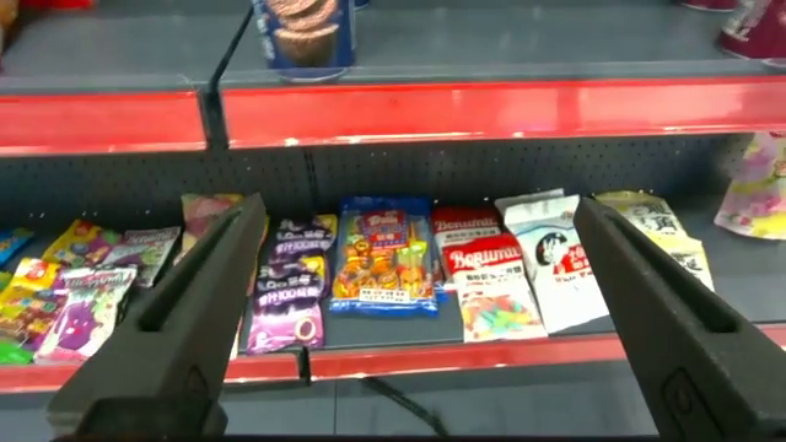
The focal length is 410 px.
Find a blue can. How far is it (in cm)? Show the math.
Location: (307, 26)
Edge pixels: (262, 41), (354, 41)
Size in the image = 354 − 262 = 92 px
Actual size ≈ 6.2 cm
Depth = focal length × actual size ÷ size in the image = 410 × 6.2 ÷ 92 = 27.6 cm
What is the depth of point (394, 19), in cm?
36.1
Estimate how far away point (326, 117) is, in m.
0.286
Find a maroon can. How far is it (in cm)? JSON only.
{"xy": [752, 38], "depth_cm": 30.2}
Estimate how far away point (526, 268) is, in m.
0.648
